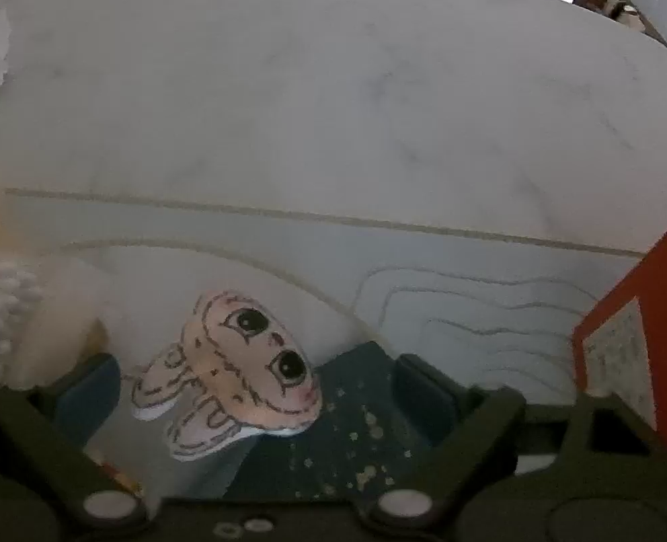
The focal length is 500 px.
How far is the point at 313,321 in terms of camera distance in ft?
0.618

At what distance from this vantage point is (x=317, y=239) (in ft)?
0.683

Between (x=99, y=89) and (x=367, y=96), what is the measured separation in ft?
0.487

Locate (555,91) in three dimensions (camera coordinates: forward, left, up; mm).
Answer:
(297, -152, 116)

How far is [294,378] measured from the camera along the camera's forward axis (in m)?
0.139

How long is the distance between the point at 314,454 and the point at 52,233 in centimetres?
14.1

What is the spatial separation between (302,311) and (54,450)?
0.130 m

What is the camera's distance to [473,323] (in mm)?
198

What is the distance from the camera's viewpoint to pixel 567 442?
2.86 inches

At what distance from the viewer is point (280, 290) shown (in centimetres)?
19.3

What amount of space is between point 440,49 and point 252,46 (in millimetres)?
122

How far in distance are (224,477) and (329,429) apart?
0.039 metres

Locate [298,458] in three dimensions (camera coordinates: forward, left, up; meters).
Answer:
(0.160, 0.010, -0.063)

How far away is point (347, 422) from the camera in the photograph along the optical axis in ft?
0.557

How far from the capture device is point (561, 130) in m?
0.275

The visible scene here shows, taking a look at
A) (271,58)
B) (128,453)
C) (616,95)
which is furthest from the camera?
(616,95)

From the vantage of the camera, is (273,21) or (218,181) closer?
(218,181)

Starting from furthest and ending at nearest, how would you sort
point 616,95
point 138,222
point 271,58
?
1. point 616,95
2. point 271,58
3. point 138,222

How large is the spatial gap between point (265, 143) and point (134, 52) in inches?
4.40

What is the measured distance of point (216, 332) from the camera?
0.143 metres

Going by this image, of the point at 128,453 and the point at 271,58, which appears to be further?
the point at 271,58

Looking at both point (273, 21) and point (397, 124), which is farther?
point (273, 21)

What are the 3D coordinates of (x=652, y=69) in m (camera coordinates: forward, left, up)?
(0.352, -0.291, 0.169)
